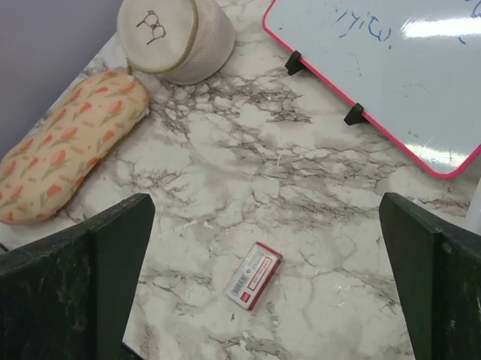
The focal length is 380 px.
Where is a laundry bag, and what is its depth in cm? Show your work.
Position in the image: (174, 24)
Opposite edges: (120, 10), (231, 51)
Size in the image = √((231 - 120)² + (51 - 10)²) = 118 px
True size ≈ 19.9 cm
Distance from the camera = focal length × true size / size in the image = 380 × 19.9 / 118 = 64.1 cm
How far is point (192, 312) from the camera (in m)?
0.463
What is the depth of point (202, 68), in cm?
64.3
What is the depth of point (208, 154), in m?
0.585
